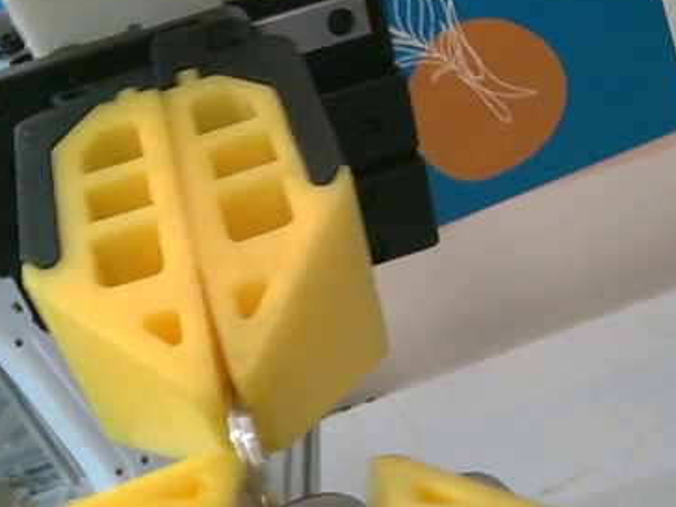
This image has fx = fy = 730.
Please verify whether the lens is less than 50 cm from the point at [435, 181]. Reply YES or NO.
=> NO
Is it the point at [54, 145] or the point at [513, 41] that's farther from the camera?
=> the point at [513, 41]
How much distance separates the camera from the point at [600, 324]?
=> 74.2 cm
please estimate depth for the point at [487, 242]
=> 78.8 cm
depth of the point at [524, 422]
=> 66.2 cm
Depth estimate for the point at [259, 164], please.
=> 11.8 cm
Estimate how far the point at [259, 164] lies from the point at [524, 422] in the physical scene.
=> 59.6 cm
